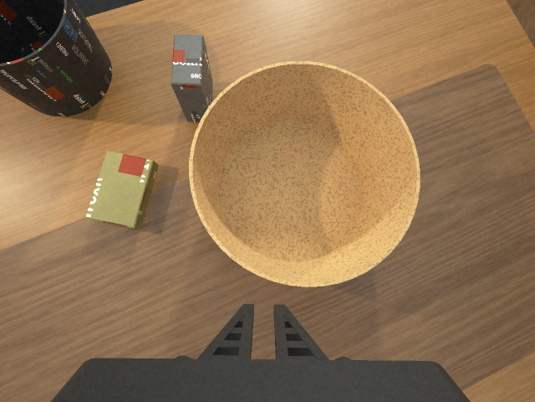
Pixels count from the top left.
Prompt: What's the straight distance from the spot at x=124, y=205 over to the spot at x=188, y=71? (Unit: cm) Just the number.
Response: 10.3

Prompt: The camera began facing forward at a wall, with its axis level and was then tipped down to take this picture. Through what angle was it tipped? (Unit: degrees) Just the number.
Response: 79

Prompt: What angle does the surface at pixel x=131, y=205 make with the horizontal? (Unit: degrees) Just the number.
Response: 0

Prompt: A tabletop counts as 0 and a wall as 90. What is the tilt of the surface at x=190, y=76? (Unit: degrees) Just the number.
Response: 0

